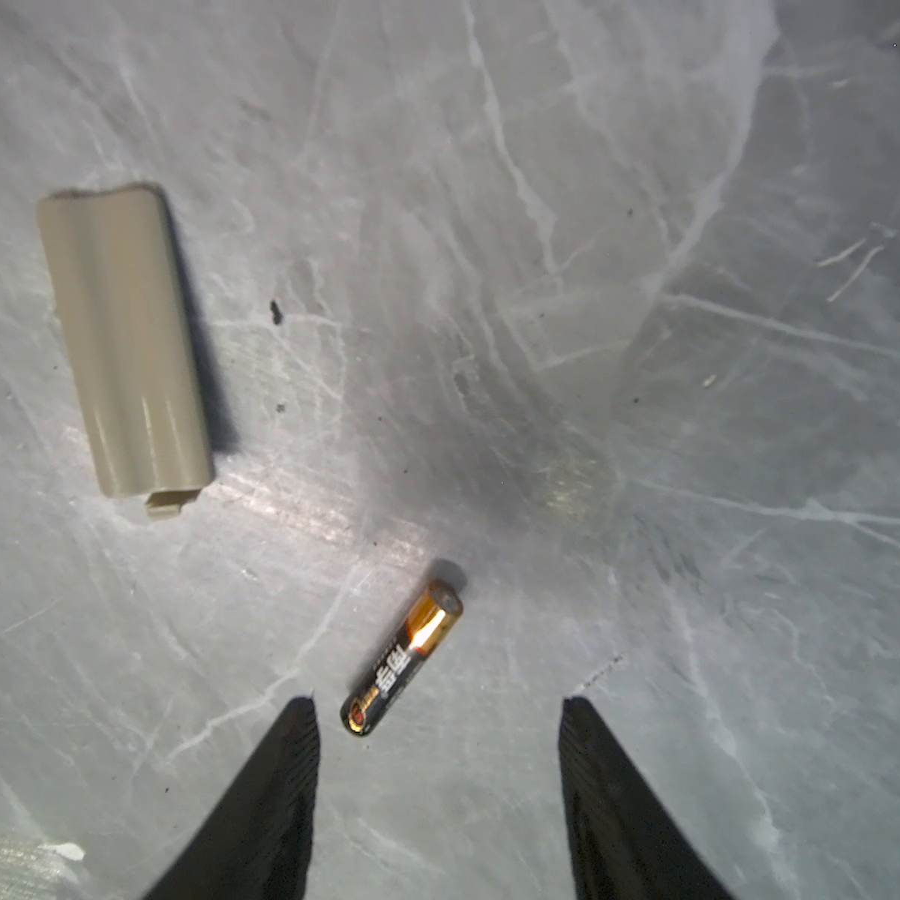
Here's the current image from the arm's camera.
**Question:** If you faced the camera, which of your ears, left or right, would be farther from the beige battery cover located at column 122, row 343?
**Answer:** left

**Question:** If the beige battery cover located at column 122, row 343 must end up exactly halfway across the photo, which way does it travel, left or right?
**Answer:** right

